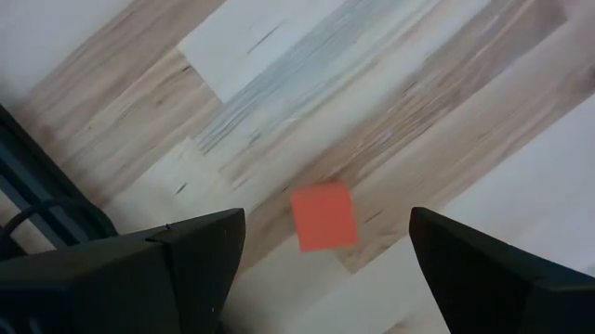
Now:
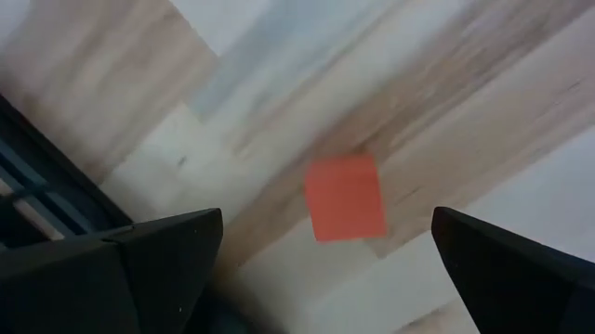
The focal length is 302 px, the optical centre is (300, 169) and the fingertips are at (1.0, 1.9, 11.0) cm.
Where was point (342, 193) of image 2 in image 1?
[323, 209]
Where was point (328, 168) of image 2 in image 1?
[310, 192]
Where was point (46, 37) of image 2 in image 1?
[75, 82]
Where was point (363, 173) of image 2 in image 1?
[340, 194]
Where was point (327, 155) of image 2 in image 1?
[308, 183]
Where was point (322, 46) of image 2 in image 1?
[307, 97]
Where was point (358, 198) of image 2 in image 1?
[335, 212]
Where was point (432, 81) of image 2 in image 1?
[389, 126]
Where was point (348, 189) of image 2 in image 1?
[327, 206]
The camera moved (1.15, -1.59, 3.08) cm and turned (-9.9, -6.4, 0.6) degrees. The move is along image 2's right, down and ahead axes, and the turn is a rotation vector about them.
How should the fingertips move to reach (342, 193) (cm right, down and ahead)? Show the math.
In image 1: (323, 209)
Lens distortion: small
With the camera's turn undone = (323, 209) rotated by (9.9, 6.4, -0.6) degrees = (357, 156)
Disparity in y = 156 - 193 = -37 px
Pixels from centre = 156 - 169 = -13 px
Depth = (focal length * move down - pixels from centre * move ahead) / disparity = (302 * (-1.59) - (-13) * 3.08) / (-37) = (-480.18 - (-40.04)) / (-37) = -440.14 / (-37) = 11.9 cm
Right of the camera = (x - centre x) * depth / focal length = (342 - 300) * 11.9 / 302 = 1.7 cm
Down from the camera = (y - centre y) * depth / focal length = (193 - 169) * 11.9 / 302 = 0.9 cm
Offset = (right, down, depth) - fingertips = (1.7, 0.9, 11.9) - (1.0, 1.9, 11.0) = (0.7, -1.0, 0.9) cm
If I closed now, would that point be between the fingertips? maybe
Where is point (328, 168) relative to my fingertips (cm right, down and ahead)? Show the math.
In image 1: (310, 192)
Lens distortion: small
With the camera's turn undone = (310, 192) rotated by (9.9, 6.4, -0.6) degrees = (344, 139)
Disparity in y = 139 - 168 = -29 px
Pixels from centre = 139 - 169 = -30 px
Depth = (focal length * move down - pixels from centre * move ahead) / disparity = (302 * (-1.59) - (-30) * 3.08) / (-29) = (-480.18 - (-92.4)) / (-29) = -387.78 / (-29) = 13.4 cm
Right of the camera = (x - centre x) * depth / focal length = (328 - 300) * 13.4 / 302 = 1.2 cm
Down from the camera = (y - centre y) * depth / focal length = (168 - 169) * 13.4 / 302 = 0.0 cm
Offset = (right, down, depth) - fingertips = (1.2, 0.0, 13.4) - (1.0, 1.9, 11.0) = (0.2, -1.9, 2.4) cm
If I closed now, would that point be between the fingertips? no
